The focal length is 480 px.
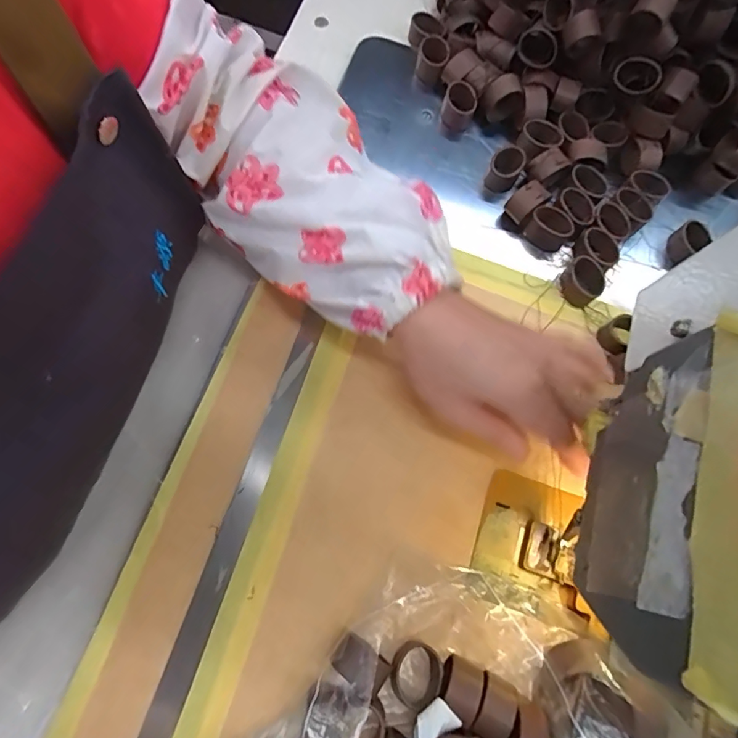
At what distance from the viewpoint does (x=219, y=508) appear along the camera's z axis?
29.0 cm

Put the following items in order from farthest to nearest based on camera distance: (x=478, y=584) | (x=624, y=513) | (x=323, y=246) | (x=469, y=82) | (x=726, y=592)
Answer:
(x=469, y=82) > (x=478, y=584) > (x=323, y=246) > (x=624, y=513) > (x=726, y=592)

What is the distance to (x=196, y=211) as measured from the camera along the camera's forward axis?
0.932 ft

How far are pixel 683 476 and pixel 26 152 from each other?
0.251 m

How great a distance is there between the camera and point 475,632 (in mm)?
283

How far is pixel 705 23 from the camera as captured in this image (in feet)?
1.130

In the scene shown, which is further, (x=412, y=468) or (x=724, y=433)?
(x=412, y=468)

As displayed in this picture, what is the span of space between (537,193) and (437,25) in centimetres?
17.9

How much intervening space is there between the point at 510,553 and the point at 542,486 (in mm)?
48

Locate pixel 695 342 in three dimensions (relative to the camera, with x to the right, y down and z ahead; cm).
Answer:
(10.9, -0.9, 16.0)

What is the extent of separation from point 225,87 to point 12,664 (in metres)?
0.342

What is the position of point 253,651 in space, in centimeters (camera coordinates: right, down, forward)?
(-6.6, 16.2, 27.4)

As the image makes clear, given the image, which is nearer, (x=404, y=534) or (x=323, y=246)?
(x=323, y=246)

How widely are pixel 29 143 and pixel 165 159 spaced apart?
6.8cm

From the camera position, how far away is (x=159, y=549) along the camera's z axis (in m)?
0.278

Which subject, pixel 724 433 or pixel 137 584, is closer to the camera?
pixel 724 433

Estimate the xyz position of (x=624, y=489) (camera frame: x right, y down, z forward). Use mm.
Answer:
(91, 43, 170)

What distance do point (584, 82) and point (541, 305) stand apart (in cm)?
18.7

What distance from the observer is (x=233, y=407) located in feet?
1.017

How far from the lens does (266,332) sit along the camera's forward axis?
32.5 centimetres

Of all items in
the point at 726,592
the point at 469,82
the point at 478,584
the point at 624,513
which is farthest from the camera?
the point at 469,82

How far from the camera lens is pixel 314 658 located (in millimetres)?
270

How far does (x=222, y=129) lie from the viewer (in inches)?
10.28
